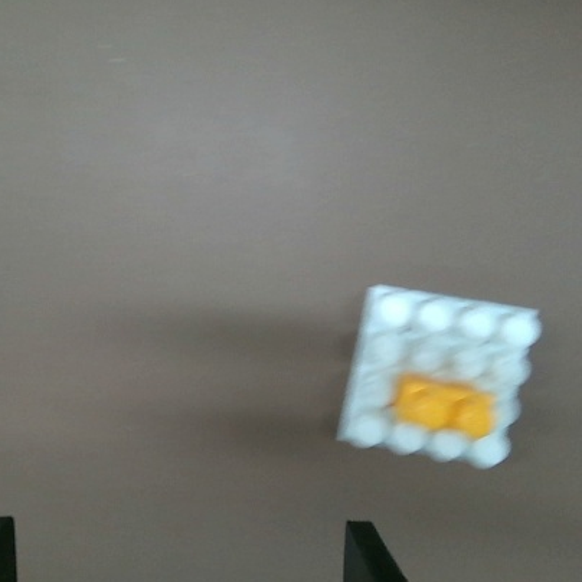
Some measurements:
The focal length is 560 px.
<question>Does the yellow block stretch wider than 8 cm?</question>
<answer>Nope.</answer>
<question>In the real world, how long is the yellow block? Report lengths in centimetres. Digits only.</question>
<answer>7.0</answer>
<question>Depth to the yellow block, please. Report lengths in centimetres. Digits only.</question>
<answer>41.0</answer>
